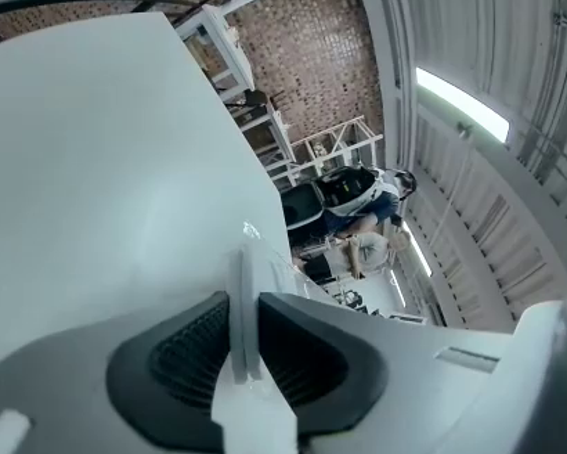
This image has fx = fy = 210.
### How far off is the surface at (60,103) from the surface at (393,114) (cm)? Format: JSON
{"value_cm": 384.8}

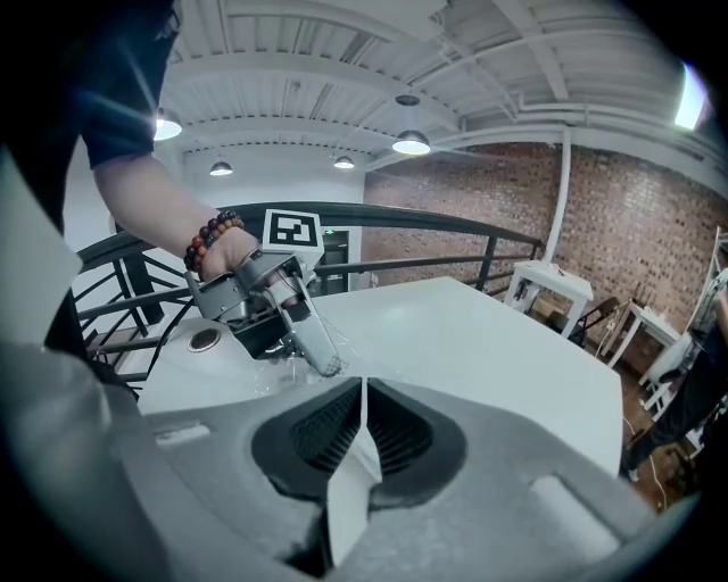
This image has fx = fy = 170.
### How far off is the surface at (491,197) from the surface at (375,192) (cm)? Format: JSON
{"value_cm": 349.4}

